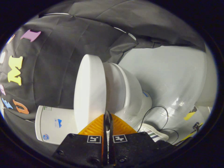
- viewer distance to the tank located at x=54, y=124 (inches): 12.0
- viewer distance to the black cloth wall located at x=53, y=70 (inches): 26.4
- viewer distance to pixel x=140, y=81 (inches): 25.3
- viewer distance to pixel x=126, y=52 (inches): 36.7
